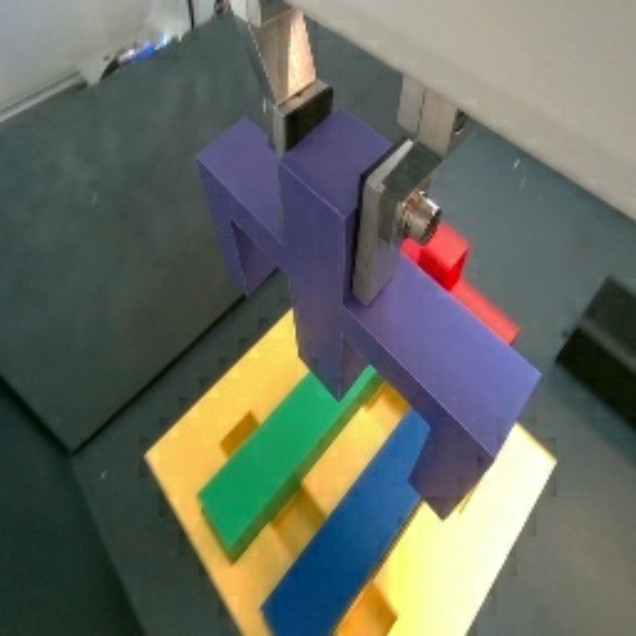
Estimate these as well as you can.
### pixel (x=21, y=165) further from lens than pixel (x=433, y=145)
Reply YES or NO.
YES

### which one is more distant pixel (x=346, y=197) or pixel (x=242, y=418)
pixel (x=242, y=418)

### Estimate how far from the lens pixel (x=590, y=341) is.
about 36.3 cm

### Pixel (x=150, y=90) is how far from the camera?
about 37.8 cm

### From where this photo was taken, how far away is pixel (x=632, y=396)?
about 35.7 cm

